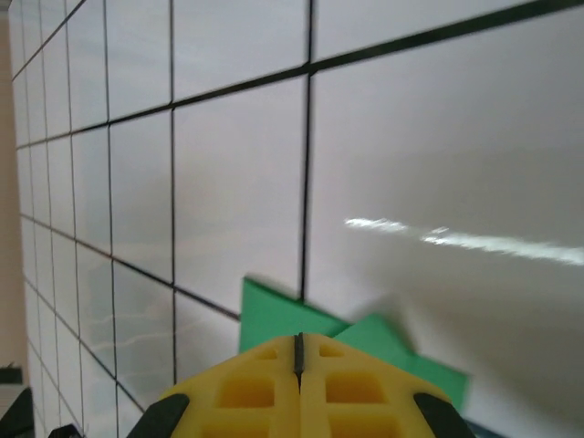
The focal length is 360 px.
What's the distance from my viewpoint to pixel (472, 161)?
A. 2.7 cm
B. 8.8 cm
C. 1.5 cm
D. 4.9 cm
B.

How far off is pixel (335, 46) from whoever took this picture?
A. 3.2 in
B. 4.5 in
B.

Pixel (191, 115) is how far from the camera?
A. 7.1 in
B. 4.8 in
A.

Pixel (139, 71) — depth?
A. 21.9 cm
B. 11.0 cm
A.

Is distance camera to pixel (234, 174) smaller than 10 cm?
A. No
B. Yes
A.

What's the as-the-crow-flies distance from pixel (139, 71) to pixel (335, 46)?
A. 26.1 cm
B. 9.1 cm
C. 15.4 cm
C.

